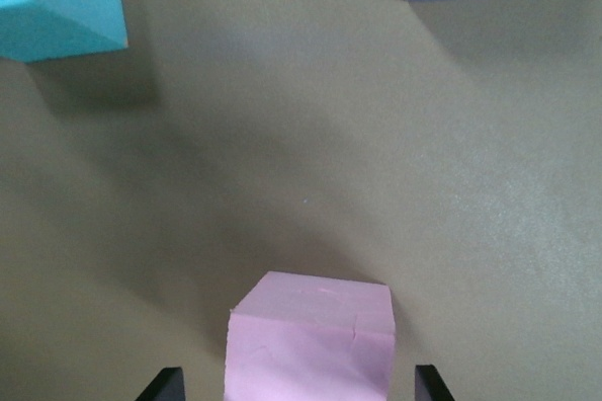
If this photo were flipped left to right, would the pink block at (311,340) appear to the left or right of the blue block at (48,19)?
1. right
2. left
2
If the photo is revealed on screen with an upward wipe, which of the pink block at (311,340) or the blue block at (48,19) shows up first?
1. the pink block
2. the blue block
1
If I push the blue block at (48,19) from its left side, will it move away from the centre or toward the centre of the photo?
1. toward the centre
2. away from the centre
1
